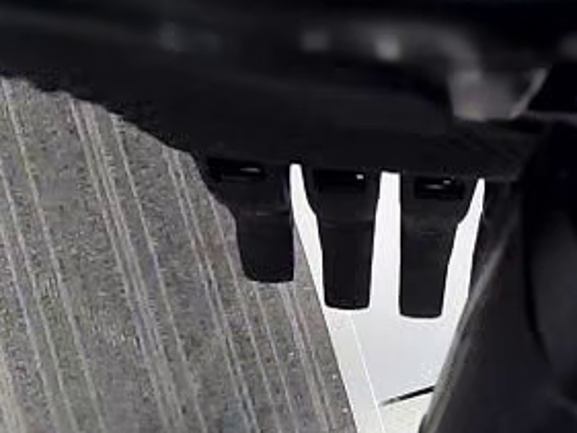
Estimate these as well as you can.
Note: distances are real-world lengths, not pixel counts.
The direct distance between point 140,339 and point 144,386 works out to 44 millimeters.
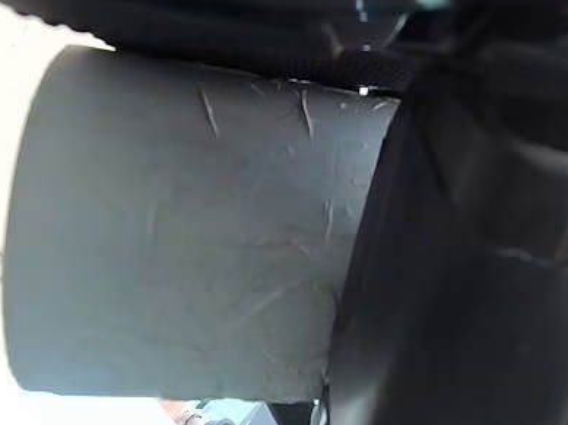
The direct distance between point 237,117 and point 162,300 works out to 32 millimeters.
